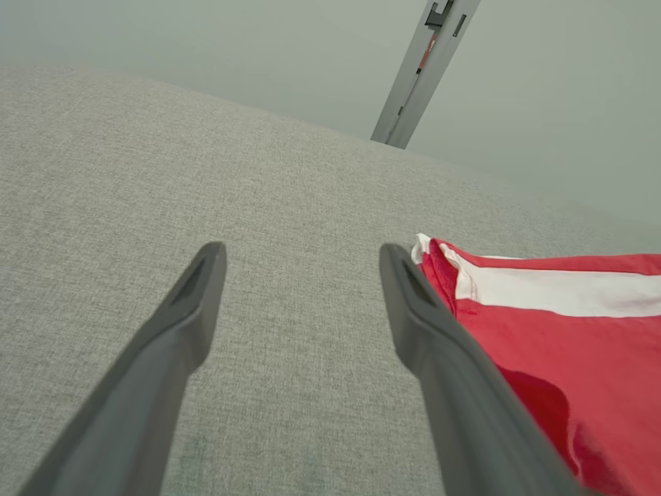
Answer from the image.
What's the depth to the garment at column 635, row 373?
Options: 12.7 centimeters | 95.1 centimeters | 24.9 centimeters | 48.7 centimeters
24.9 centimeters
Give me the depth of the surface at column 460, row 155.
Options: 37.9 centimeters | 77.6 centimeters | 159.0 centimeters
77.6 centimeters
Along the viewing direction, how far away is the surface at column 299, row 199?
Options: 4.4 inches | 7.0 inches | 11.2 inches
11.2 inches
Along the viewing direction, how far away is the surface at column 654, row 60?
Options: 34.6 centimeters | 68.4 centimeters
68.4 centimeters
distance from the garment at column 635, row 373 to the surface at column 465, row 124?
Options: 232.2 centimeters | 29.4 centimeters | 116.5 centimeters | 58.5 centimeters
58.5 centimeters
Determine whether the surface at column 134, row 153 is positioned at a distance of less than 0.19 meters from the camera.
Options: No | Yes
No
